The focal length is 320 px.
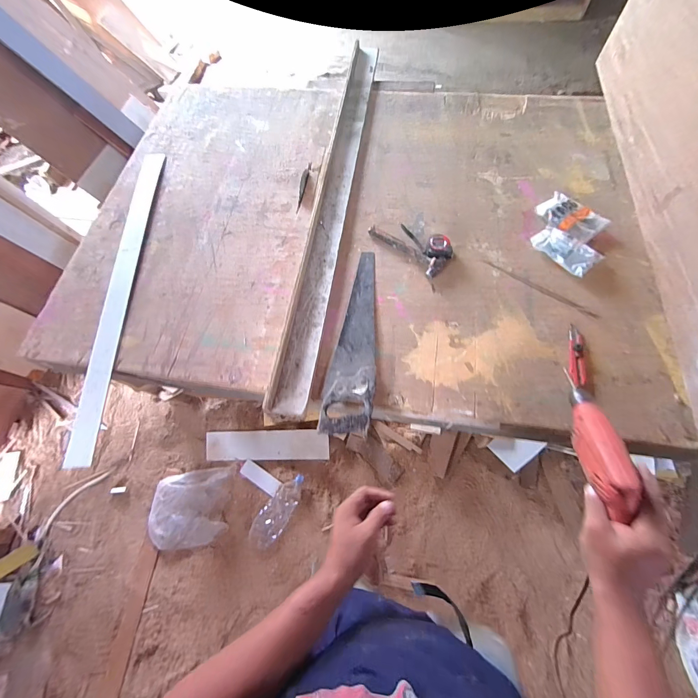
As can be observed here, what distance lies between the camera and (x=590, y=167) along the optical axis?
1.045 meters

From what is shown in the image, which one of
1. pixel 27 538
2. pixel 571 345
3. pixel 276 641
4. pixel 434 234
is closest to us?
pixel 276 641

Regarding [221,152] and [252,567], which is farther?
[252,567]

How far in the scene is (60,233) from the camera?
6.104ft

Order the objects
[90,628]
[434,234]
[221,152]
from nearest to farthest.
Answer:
[434,234] < [221,152] < [90,628]

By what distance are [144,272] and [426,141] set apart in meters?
1.030

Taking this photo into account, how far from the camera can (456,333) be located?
81.7 cm

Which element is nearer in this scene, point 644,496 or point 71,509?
point 644,496

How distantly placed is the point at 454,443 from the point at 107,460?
65.68 inches

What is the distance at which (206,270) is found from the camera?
947 millimetres

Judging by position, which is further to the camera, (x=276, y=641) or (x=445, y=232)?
(x=445, y=232)

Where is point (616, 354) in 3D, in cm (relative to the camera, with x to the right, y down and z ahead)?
(65.0, 1.4, 77.8)

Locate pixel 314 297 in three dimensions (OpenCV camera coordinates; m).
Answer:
(-0.094, -0.138, 0.861)

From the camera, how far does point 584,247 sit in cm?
86.3

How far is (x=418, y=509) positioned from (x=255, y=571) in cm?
73.2

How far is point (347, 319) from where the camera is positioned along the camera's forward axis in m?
0.841

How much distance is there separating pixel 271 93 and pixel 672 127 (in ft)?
4.441

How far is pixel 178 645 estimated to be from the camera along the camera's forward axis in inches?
49.39

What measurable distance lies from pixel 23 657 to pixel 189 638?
706 millimetres

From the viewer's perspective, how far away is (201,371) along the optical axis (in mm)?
816

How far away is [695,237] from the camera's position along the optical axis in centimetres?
76.1

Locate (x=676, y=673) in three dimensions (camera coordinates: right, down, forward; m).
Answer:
(1.162, 1.154, 1.135)

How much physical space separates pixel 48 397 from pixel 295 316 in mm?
1740
